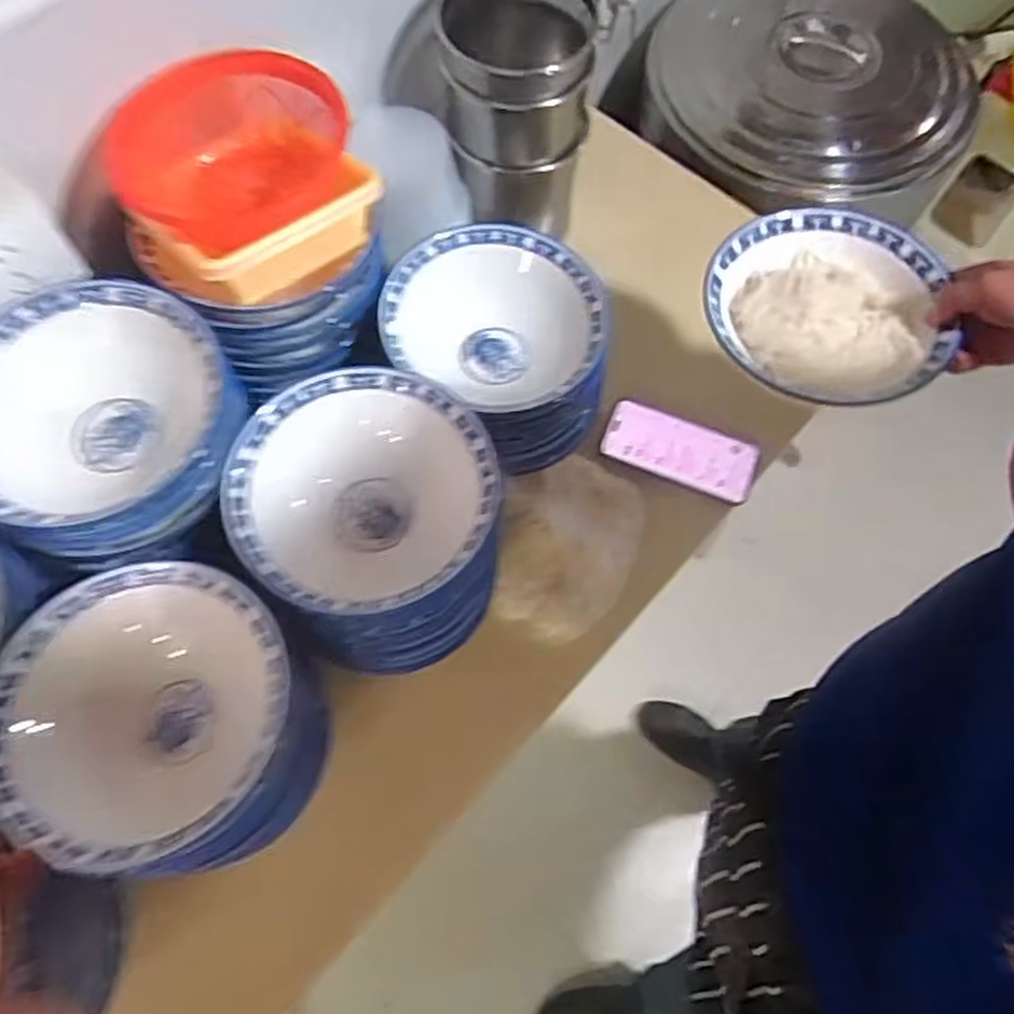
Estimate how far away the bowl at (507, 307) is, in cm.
75.8
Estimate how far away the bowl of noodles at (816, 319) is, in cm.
68.7
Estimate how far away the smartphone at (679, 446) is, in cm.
90.3
